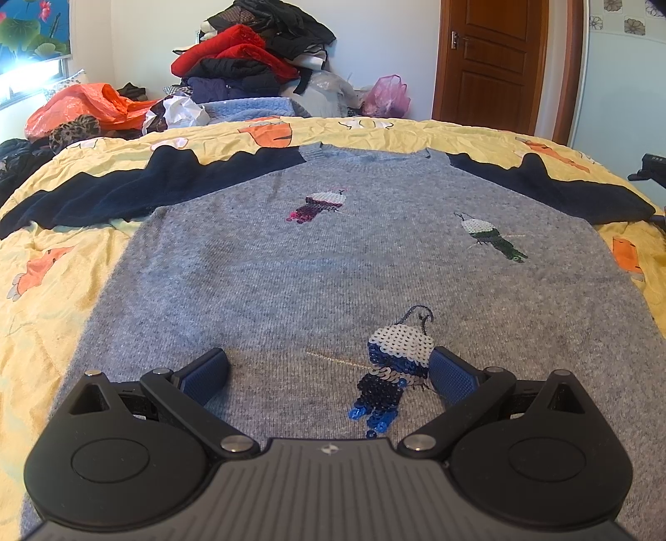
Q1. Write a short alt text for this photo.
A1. A grey sweater with dark sleeves and beaded bird-like decorations lies spread on a bed with a yellow patterned sheet, in front of a black gripper.

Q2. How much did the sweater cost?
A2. The photo can't tell us its price.

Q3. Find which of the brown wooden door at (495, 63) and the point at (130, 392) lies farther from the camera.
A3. brown wooden door at (495, 63)

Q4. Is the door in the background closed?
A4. Yes, it looks closed.

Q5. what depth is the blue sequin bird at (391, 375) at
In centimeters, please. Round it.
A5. 14

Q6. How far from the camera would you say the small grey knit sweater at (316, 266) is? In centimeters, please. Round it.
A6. 19

